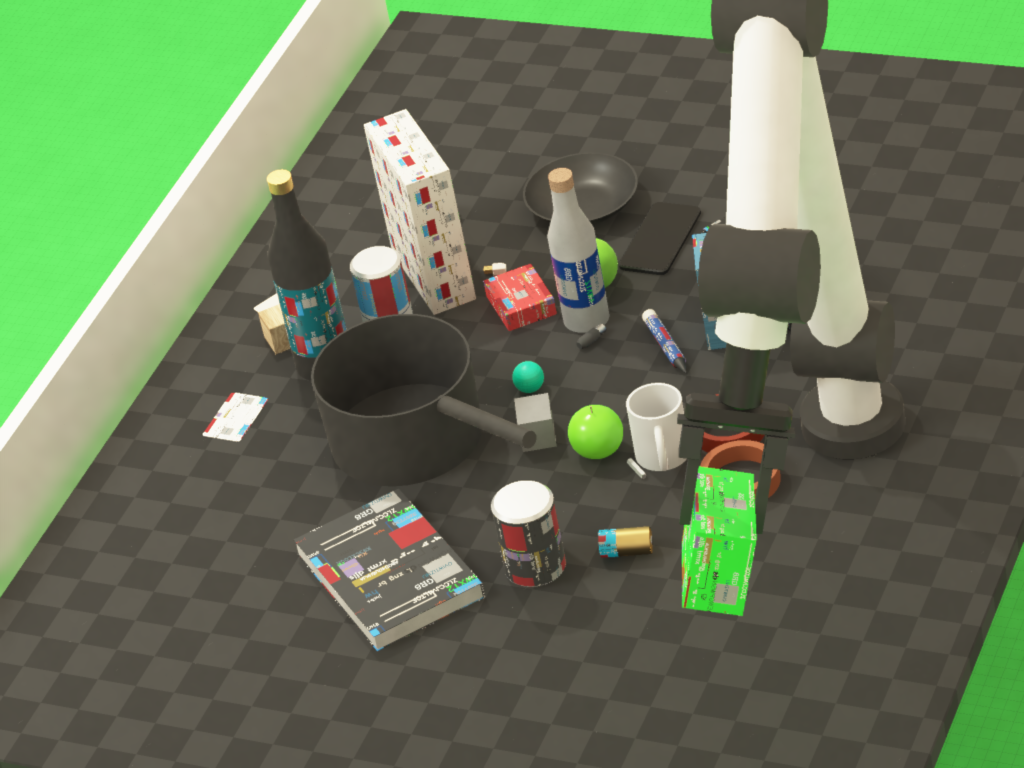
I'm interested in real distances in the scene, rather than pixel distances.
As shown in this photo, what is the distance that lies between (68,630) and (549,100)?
3.760 feet

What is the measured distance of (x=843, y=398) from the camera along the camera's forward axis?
13.900ft

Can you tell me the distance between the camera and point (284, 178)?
438.1 centimetres

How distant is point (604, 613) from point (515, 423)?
0.379 meters

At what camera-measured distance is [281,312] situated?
15.087ft

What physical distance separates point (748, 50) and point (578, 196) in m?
1.033

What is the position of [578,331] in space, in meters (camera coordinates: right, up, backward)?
(0.086, 0.068, -4.538)

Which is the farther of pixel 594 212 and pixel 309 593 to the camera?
pixel 594 212

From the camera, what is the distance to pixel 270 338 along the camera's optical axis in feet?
15.072

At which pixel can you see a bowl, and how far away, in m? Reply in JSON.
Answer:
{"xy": [593, 185], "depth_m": 4.771}

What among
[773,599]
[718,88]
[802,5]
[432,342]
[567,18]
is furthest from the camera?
[567,18]

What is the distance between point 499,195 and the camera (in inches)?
188.77

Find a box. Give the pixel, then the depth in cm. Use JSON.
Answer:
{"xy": [719, 542], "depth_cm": 369.2}

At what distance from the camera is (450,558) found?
4207mm

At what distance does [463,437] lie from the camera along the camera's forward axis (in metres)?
4.362

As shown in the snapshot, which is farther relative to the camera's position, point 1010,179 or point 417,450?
point 1010,179

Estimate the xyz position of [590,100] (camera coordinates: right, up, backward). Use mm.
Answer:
(110, 396, -4933)

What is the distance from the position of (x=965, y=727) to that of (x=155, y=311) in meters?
1.244

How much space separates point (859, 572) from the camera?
13.496 ft
